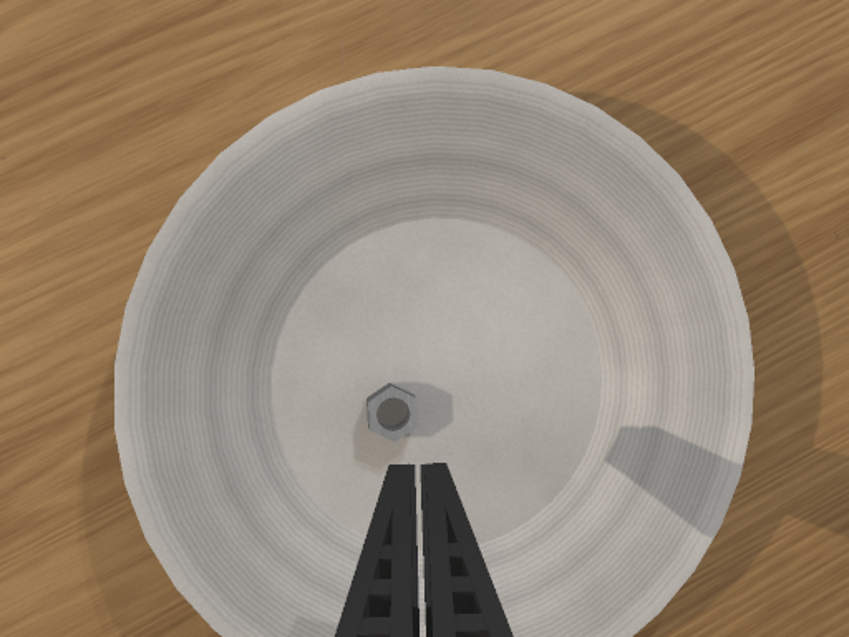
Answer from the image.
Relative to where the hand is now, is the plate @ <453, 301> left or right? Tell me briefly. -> From what I can see, right.
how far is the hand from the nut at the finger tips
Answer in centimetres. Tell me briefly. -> 4.0 centimetres.
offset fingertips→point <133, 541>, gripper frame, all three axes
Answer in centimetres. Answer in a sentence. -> Go 7.5 centimetres left, 3.9 centimetres down and 2.8 centimetres forward.
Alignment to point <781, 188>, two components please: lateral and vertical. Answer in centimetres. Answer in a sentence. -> You'd go 10.8 centimetres right and 4.0 centimetres up.
